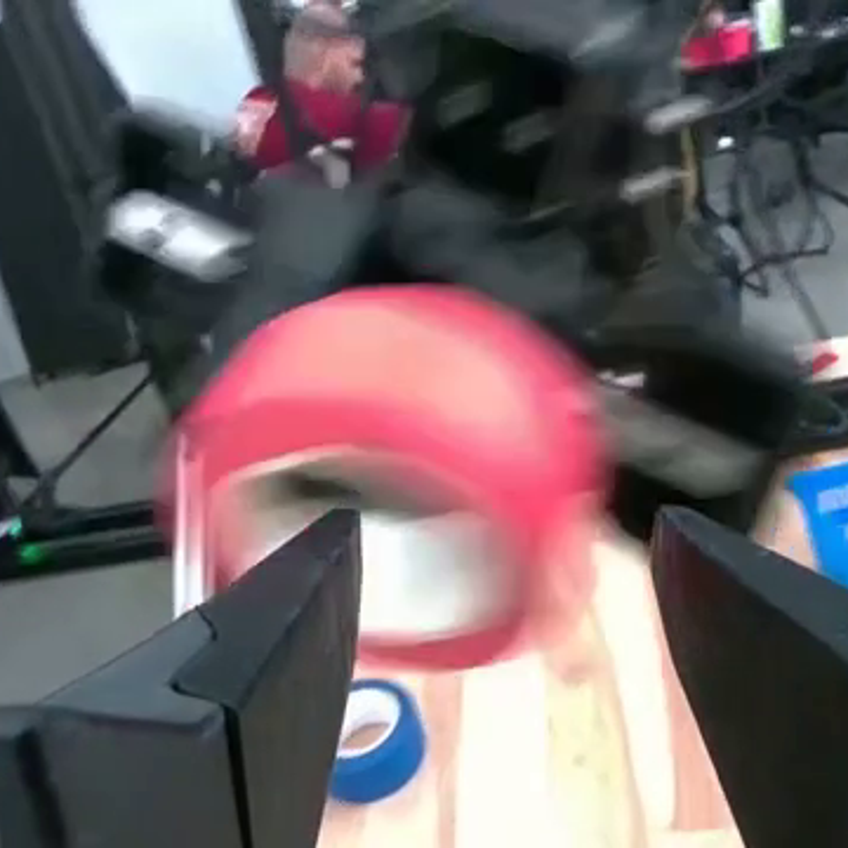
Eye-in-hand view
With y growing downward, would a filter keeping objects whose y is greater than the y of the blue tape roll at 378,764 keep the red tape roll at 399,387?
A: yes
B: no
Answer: B
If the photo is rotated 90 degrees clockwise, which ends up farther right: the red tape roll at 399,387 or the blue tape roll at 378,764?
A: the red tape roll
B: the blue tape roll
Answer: A
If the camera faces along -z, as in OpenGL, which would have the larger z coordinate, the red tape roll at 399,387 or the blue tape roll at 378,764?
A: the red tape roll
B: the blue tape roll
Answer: A
